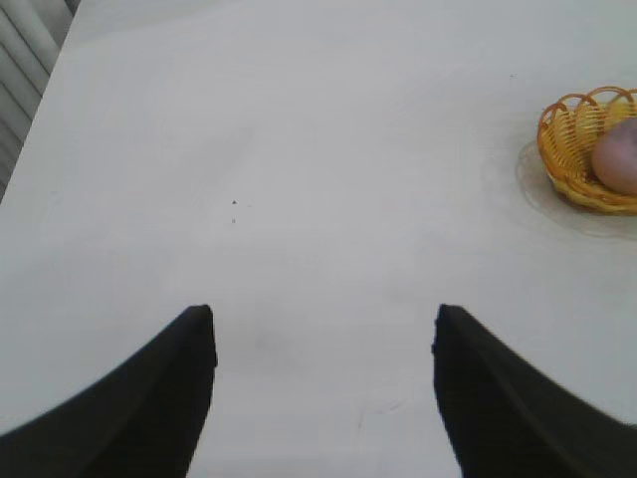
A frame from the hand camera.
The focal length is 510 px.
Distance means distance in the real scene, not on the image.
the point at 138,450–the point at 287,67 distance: 48 cm
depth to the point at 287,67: 52 cm
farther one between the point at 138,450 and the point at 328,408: the point at 328,408
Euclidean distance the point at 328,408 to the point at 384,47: 37 cm
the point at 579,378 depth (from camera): 34 cm
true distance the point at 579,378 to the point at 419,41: 36 cm
